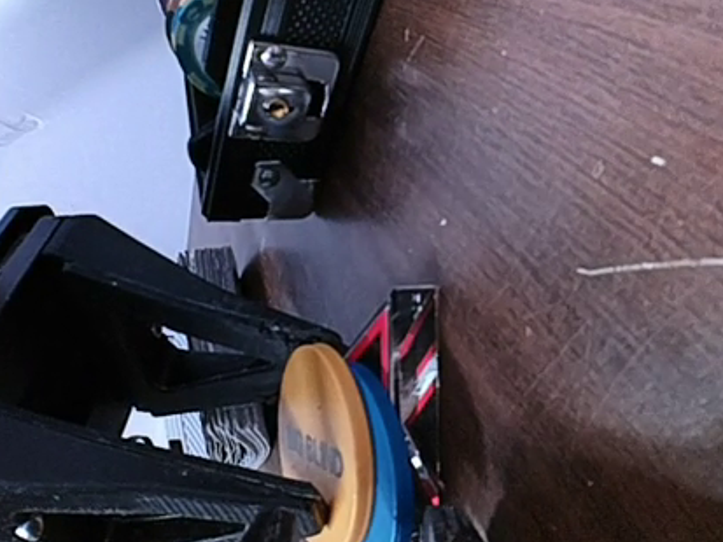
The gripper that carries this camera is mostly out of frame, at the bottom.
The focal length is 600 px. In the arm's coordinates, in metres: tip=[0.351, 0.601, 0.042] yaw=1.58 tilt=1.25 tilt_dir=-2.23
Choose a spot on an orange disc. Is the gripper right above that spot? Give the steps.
Orange disc: pixel (328, 453)
Where the gripper would land: (388, 529)
Gap right in the picture ≈ -0.017 m
Gap up in the picture ≈ 0.012 m
Picture right, in the arm's axes = (cos(yaw), sin(yaw)) = (cos(1.58), sin(1.58)) = (-0.009, 1.000)
Picture up, in the arm's axes = (-sin(yaw), cos(yaw)) = (-1.000, -0.009)
Move = gap right × picture right + gap up × picture up = -0.017 × (-0.009, 1.000) + 0.012 × (-1.000, -0.009) = (-0.012, -0.017) m
Goal = tip + move = (0.351, 0.601) + (-0.012, -0.017) = (0.339, 0.584) m
Length of the move = √((-0.012)² + (-0.017)²) = 0.021 m
Lined up (within 0.02 m)? 0.021 ≥ 0.02, so no
